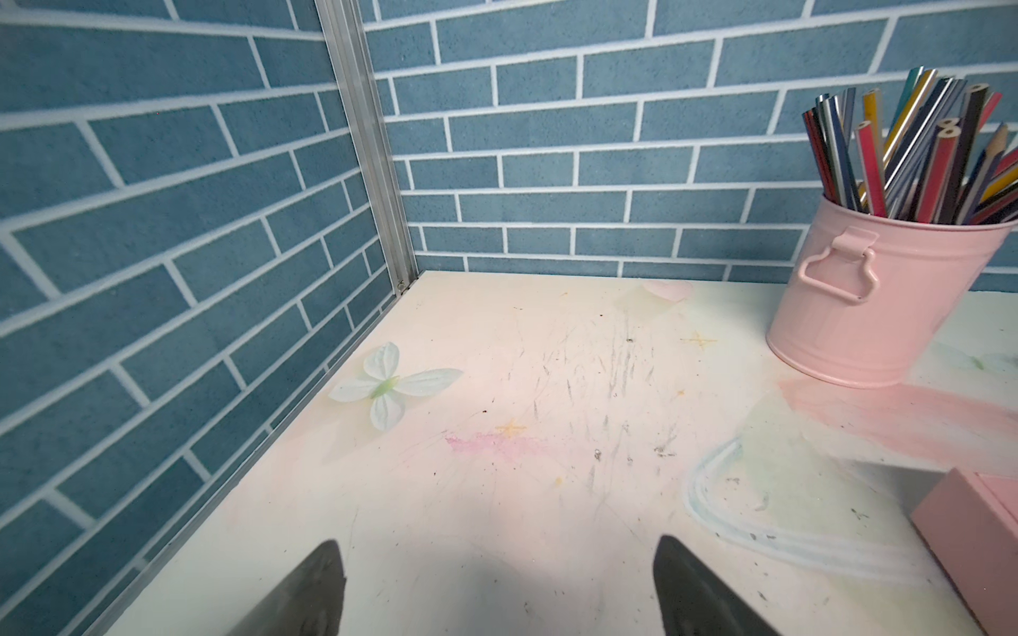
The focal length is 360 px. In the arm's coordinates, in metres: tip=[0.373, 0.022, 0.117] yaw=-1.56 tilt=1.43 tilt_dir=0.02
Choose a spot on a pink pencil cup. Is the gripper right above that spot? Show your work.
Pink pencil cup: at (882, 276)
Going straight down, the gripper lands: below the picture
Offset right in the picture ≈ 0.254 m
Offset up in the picture ≈ 0.164 m
Picture right, in the arm's axes = (cos(yaw), sin(yaw)) = (cos(-1.56), sin(-1.56)) = (0.011, -1.000)
Picture up, in the arm's axes = (-sin(yaw), cos(yaw)) = (1.000, 0.011)
Move = offset right · picture right + offset up · picture up = 0.254 · (0.011, -1.000) + 0.164 · (1.000, 0.011) = (0.167, -0.252) m
Goal = tip + move = (0.373, 0.022) + (0.167, -0.252) = (0.540, -0.230) m
Length of the move = √(0.167² + (-0.252)²) = 0.302 m
Lined up (within 0.02 m)? 0.302 ≥ 0.02, so no
